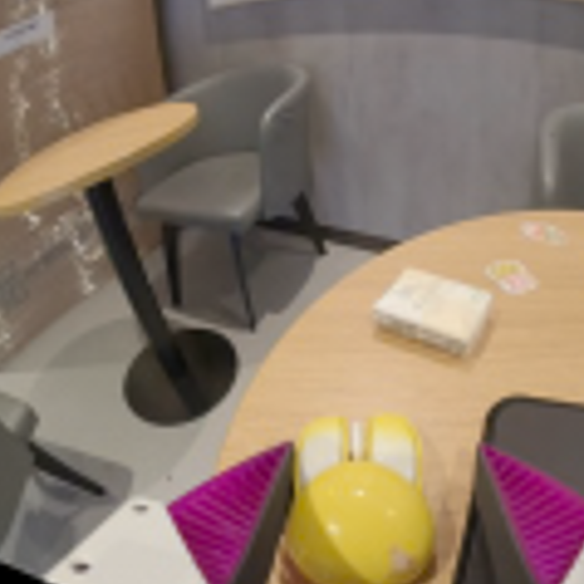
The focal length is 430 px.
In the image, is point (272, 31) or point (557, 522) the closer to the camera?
point (557, 522)

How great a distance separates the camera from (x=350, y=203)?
5.315 feet

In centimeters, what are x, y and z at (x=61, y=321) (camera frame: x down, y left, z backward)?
(12.5, 106.7, -174.2)

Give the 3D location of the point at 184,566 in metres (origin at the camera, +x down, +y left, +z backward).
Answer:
(0.058, 0.027, -0.077)

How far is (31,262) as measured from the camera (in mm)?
1565

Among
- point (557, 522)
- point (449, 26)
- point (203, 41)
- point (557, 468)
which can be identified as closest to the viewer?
point (557, 522)

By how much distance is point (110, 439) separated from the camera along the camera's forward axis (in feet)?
3.93

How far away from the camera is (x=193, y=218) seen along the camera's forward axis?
1279 mm

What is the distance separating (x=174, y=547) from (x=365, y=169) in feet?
4.99

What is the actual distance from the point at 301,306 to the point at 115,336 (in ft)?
2.48

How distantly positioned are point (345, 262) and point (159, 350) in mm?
777

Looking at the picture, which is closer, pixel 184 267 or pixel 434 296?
pixel 434 296

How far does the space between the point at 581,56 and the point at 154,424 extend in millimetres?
1614

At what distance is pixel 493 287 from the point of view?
28.9 centimetres

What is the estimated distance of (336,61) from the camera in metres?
1.30

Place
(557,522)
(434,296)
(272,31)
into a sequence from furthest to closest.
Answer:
(272,31), (434,296), (557,522)

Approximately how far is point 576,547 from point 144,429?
129.9 centimetres

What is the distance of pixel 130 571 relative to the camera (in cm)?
7.3

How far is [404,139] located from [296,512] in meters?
1.38

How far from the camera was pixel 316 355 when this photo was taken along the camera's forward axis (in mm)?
269

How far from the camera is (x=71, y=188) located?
661 mm

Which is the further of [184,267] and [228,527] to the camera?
[184,267]

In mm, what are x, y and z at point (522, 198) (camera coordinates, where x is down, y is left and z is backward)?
(-306, -722, -1206)
